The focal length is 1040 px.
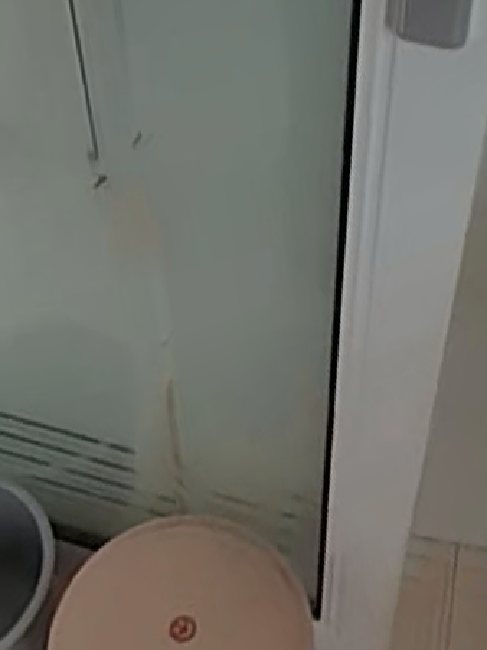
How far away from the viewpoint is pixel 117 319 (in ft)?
5.67

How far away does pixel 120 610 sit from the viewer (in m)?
0.98

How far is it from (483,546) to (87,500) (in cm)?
47.6

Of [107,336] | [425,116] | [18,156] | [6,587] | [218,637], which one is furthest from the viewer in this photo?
[107,336]

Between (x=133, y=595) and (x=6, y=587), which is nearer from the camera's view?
(x=133, y=595)

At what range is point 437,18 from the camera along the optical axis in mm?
503

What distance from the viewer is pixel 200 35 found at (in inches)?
45.49

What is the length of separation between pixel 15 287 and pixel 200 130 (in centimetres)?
51.2

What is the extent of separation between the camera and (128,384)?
177.8 centimetres

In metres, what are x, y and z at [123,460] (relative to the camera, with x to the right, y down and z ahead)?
(-0.118, 0.132, 1.061)

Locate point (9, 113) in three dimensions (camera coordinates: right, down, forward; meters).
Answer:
(-0.335, -0.304, 1.496)

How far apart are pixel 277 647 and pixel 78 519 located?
28.3 centimetres

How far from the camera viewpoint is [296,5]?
1.11 m

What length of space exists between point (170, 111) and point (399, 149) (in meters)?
0.74

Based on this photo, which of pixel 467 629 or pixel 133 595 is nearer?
pixel 133 595

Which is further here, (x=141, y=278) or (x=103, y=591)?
(x=141, y=278)

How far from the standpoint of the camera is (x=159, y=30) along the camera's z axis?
45.64 inches

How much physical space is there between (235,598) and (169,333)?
0.77 metres

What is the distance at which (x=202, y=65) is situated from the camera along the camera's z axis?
3.997 ft

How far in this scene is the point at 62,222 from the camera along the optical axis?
5.300 feet

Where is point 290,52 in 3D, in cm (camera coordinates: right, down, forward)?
(5.4, -32.1, 120.2)

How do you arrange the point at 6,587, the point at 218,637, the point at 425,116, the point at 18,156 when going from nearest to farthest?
the point at 425,116 → the point at 218,637 → the point at 6,587 → the point at 18,156

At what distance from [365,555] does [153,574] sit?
0.673 ft
